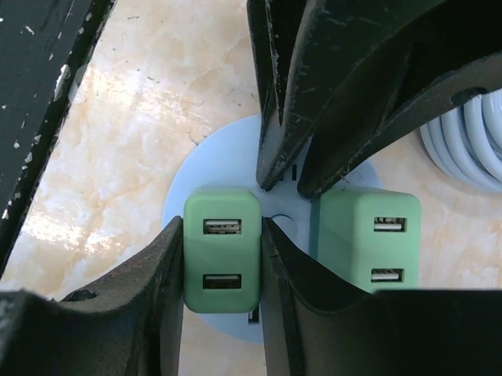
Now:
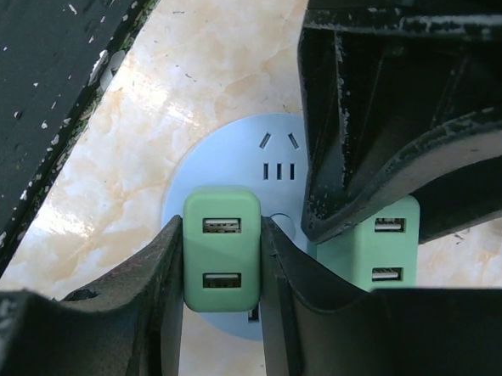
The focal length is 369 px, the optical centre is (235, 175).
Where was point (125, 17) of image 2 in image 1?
[81, 30]
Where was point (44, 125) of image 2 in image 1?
[16, 144]
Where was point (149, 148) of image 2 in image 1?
[121, 155]
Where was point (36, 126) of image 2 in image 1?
[9, 147]
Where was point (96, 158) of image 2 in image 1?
[70, 170]
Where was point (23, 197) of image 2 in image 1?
[5, 216]
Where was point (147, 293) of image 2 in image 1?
on the gripper
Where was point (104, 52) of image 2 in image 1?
[64, 67]
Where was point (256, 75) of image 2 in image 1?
[220, 67]
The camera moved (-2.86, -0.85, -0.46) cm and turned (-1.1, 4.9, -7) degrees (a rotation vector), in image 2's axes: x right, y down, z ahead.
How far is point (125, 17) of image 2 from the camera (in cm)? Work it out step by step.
Match in image 1: (81, 30)
Lens distortion: small
Without the rotation = (81, 30) rotated by (1.1, -4.9, 7) degrees = (62, -5)
Shift in x = 62 - 125 = -63 px
Pixels from centre = 62 - 235 = -173 px
Depth = (focal length * move right - pixels from centre * move ahead) / shift = (369 * (-2.86) - (-173) * (-0.46)) / (-63) = (-1055.34 - 79.58) / (-63) = -1134.92 / (-63) = 18.0 cm
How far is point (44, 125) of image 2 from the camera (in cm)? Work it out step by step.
Match in image 1: (16, 144)
Lens distortion: small
Without the rotation = (16, 144) rotated by (1.1, -4.9, 7) degrees = (-23, 105)
Shift in x = -23 - 44 = -67 px
Pixels from centre = -23 - 235 = -258 px
Depth = (focal length * move right - pixels from centre * move ahead) / shift = (369 * (-2.86) - (-258) * (-0.46)) / (-67) = (-1055.34 - 118.68) / (-67) = -1174.02 / (-67) = 17.5 cm
